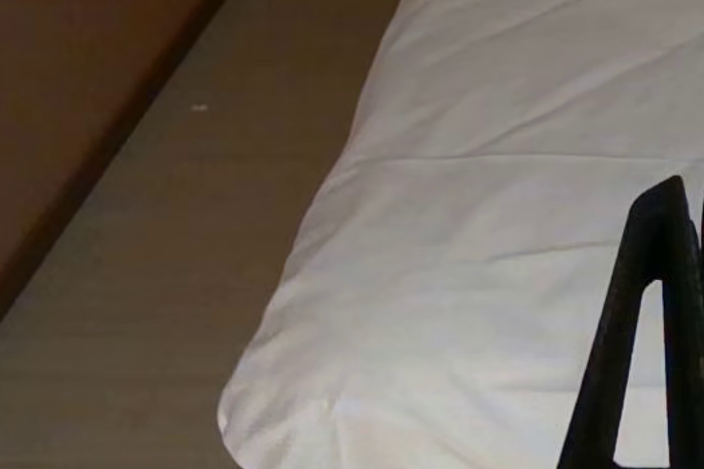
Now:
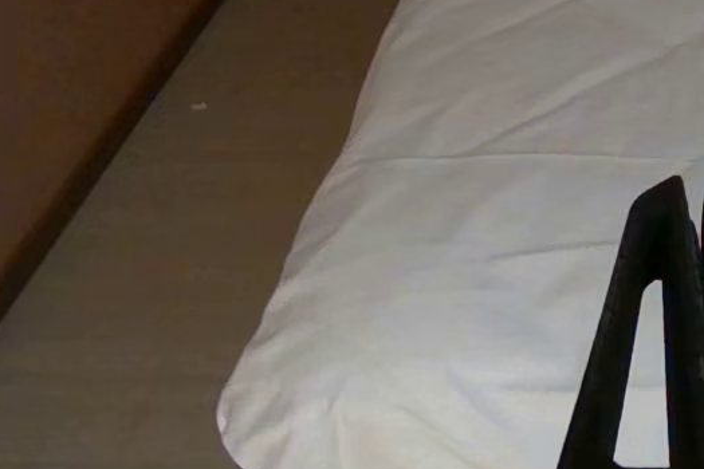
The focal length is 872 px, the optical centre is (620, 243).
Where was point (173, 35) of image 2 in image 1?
[174, 36]
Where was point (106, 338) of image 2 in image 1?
[106, 338]
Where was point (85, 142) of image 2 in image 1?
[85, 143]
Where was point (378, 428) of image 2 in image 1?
[379, 428]
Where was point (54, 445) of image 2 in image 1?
[54, 446]
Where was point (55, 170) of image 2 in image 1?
[56, 171]
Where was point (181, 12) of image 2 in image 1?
[182, 13]
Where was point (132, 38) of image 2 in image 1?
[132, 39]
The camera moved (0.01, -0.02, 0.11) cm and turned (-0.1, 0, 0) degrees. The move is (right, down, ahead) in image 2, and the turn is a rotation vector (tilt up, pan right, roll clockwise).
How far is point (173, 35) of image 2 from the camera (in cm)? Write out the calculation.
In image 1: (174, 36)
Lens distortion: small
With the camera's turn undone = (174, 36) rotated by (0.1, 0, 0) degrees = (174, 34)
Disparity in x = 174 - 173 = 1 px, too small to triangulate
Depth by eye: about 165.1 cm
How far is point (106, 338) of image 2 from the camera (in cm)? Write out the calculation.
In image 1: (106, 338)
Lens distortion: small
With the camera's turn undone = (106, 338) rotated by (0.1, 0, 0) degrees = (106, 336)
Disparity in y = 336 - 338 = -2 px, too small to triangulate
Depth by eye: about 119.8 cm
